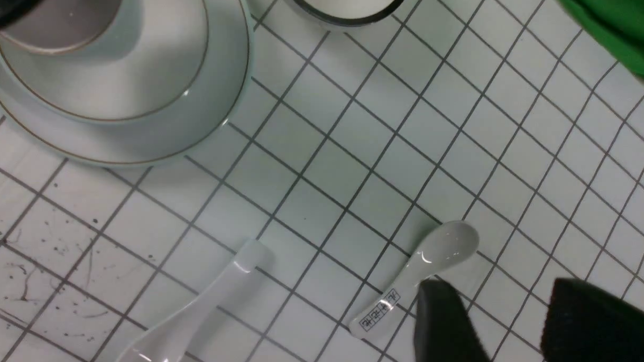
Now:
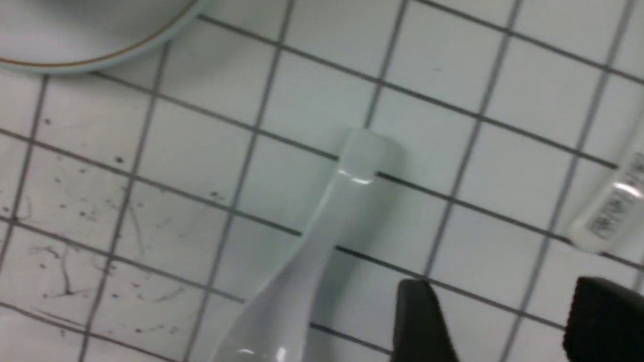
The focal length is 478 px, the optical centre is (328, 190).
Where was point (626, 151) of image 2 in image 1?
[388, 286]
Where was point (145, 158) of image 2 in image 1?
[112, 223]
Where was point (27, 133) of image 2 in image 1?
[38, 188]
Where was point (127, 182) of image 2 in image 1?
[95, 235]
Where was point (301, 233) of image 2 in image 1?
[198, 293]
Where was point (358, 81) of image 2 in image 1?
[260, 212]
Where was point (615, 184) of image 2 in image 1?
[380, 300]
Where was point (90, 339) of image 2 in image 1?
[27, 334]
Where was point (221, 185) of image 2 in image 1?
[157, 252]
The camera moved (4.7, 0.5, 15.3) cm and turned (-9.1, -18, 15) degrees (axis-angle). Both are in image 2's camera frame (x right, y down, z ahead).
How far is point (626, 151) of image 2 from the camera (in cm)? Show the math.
Match in image 1: (388, 286)
Lens distortion: small
Without the rotation = (388, 286) rotated by (9.1, 18, -15) degrees = (564, 174)
Shift in x = 564 − 626 = -62 px
Pixels from centre = 564 − 328 = 236 px
Depth = (focal length × move right − pixels from centre × move ahead) ÷ shift = (478 × 4.7 − 236 × 15.3) ÷ (-62) = (2246.6 − 3610.8) ÷ (-62) = -1364.2 ÷ (-62) = 22.0 cm
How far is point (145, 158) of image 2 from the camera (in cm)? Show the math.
Match in image 1: (112, 223)
Lens distortion: small
Without the rotation = (112, 223) rotated by (9.1, 18, -15) degrees = (279, 179)
Shift in x = 279 − 145 = 134 px
Pixels from centre = 279 − 328 = -49 px
Depth = (focal length × move right − pixels from centre × move ahead) ÷ shift = (478 × 4.7 − (-49) × 15.3) ÷ 134 = (2246.6 − (-749.7)) ÷ 134 = 2996.3 ÷ 134 = 22.4 cm
